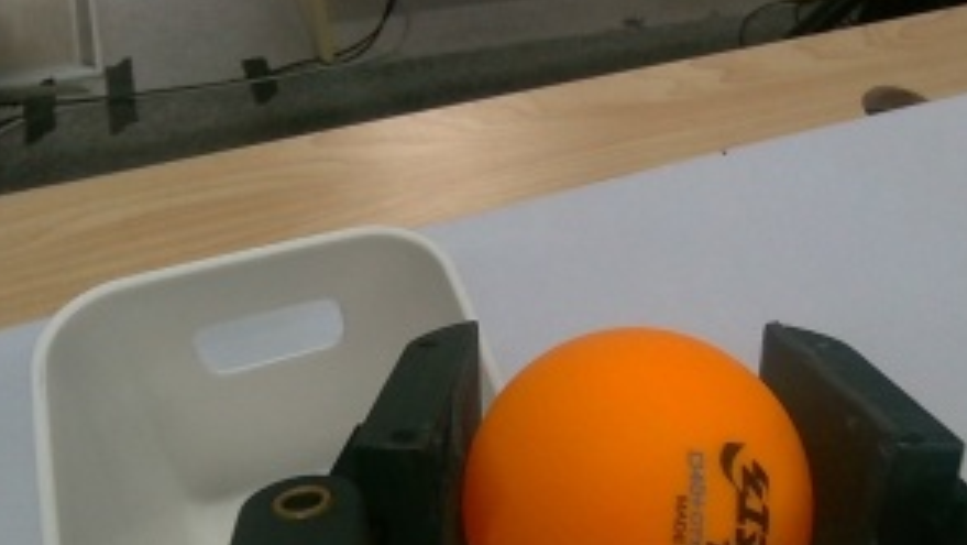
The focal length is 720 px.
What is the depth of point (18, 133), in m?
1.31
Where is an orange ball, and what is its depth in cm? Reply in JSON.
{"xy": [638, 473], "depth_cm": 7.7}
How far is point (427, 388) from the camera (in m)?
0.09
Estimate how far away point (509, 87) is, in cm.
147.9
